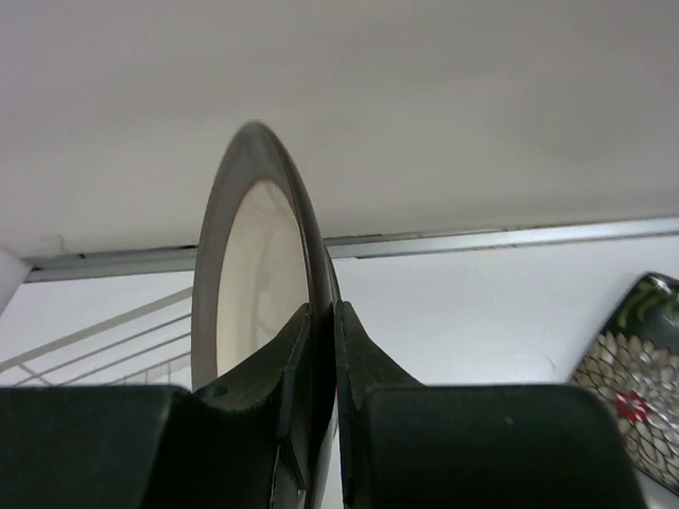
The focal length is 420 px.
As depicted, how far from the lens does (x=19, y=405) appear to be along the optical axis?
0.033 metres

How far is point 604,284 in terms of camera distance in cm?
46.8

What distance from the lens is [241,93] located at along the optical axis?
17.17 inches

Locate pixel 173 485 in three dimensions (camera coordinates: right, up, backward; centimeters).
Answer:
(-1.2, -1.7, -3.0)

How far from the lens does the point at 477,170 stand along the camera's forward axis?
1.597 ft

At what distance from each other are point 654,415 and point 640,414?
0.036 feet

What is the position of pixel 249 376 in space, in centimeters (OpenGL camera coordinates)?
(-1.8, -2.3, -8.1)

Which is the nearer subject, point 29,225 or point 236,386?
point 236,386

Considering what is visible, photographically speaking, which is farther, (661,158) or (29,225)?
(29,225)

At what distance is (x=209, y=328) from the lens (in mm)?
267

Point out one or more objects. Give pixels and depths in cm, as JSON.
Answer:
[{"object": "plate", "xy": [255, 277], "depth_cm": 23.3}]

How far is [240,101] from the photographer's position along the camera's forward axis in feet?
1.454

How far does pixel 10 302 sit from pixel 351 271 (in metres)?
0.573

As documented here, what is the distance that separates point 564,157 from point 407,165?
17.3 centimetres

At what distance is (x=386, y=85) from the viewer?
1.359 feet

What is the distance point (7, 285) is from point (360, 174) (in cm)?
63.8

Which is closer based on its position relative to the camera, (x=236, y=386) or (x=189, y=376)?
(x=236, y=386)

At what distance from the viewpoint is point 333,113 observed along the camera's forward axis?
44.6 cm
